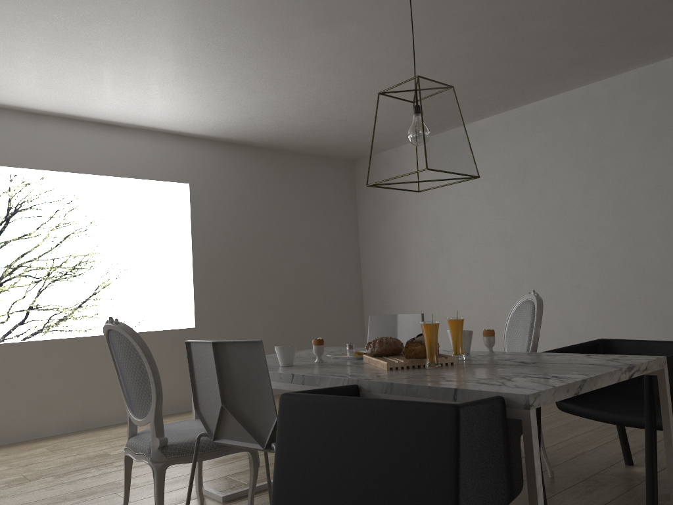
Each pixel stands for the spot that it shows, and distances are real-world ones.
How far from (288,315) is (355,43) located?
2927 mm

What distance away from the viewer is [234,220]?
5.39 meters

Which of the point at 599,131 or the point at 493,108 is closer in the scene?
the point at 599,131

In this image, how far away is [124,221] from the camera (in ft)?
16.8

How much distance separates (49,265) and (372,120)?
2.93 m

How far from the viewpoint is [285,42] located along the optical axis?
135 inches

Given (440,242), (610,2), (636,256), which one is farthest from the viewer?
(440,242)

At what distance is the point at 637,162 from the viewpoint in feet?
13.8

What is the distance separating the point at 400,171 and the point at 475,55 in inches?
87.3

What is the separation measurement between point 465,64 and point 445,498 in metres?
3.29

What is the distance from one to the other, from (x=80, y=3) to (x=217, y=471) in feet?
8.03

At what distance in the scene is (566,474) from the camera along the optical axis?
8.59ft

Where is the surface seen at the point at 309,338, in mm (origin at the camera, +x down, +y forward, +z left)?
(857, 5822, 266)

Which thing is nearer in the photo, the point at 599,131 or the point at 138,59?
the point at 138,59

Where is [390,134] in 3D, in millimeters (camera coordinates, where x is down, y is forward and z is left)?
(-1114, 5506, -512)

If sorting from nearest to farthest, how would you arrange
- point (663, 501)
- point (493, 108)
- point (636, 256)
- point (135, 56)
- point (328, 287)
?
point (663, 501) < point (135, 56) < point (636, 256) < point (493, 108) < point (328, 287)

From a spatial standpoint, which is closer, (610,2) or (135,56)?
(610,2)

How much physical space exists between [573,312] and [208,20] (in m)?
3.38

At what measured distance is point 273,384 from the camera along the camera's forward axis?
2.24 meters

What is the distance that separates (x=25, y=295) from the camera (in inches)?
180

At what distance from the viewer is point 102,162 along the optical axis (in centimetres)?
465

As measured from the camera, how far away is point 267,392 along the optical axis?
5.65ft

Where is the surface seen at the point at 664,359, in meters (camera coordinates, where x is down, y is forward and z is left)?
(0.36, 1.98, -1.11)
